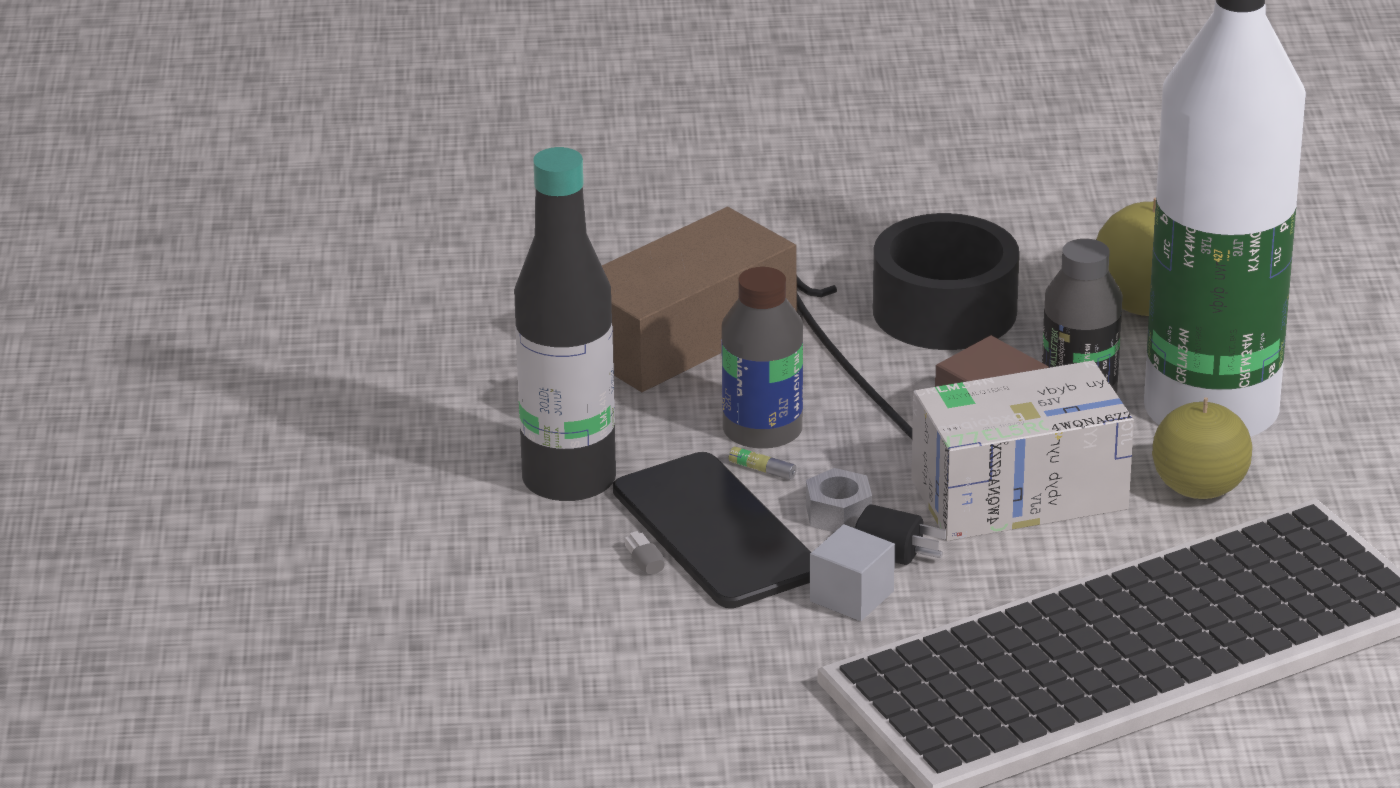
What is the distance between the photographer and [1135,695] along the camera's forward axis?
232.2 centimetres

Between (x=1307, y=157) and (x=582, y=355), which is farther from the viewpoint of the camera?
(x=1307, y=157)

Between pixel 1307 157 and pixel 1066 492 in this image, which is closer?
pixel 1066 492

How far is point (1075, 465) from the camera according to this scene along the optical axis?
2477mm

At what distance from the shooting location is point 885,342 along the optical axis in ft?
8.771

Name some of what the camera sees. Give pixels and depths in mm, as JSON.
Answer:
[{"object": "box", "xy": [686, 293], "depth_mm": 2619}, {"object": "bottle", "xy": [1083, 311], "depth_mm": 2557}]

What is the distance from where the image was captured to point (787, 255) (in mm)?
2668

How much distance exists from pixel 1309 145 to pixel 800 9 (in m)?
0.422

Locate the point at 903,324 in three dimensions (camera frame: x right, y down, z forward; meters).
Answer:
(0.135, -0.046, 2.666)

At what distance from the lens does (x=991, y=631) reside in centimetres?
237.6

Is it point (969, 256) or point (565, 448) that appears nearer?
point (565, 448)

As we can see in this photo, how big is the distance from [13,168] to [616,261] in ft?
1.636

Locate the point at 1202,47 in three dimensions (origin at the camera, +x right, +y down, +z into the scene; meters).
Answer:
(0.308, -0.212, 2.451)

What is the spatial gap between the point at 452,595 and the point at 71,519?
0.845ft

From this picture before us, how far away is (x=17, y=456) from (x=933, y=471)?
1.934 feet

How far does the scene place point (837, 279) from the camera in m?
2.741

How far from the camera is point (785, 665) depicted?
2.378 metres

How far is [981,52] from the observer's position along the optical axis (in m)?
3.009
